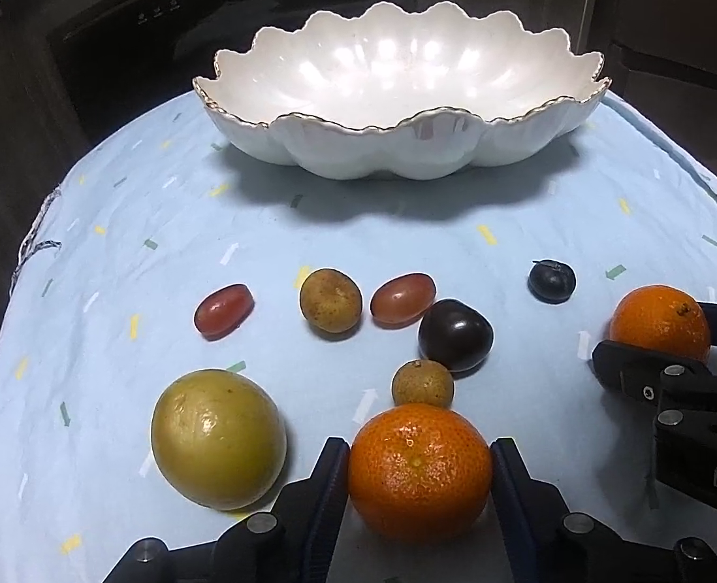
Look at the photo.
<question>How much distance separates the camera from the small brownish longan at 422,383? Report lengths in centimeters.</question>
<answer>13.2</answer>
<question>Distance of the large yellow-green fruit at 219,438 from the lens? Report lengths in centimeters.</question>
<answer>10.8</answer>
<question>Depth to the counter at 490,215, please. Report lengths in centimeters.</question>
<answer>21.1</answer>
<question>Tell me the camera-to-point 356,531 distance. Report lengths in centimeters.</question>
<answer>11.8</answer>
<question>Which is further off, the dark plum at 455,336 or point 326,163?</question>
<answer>point 326,163</answer>
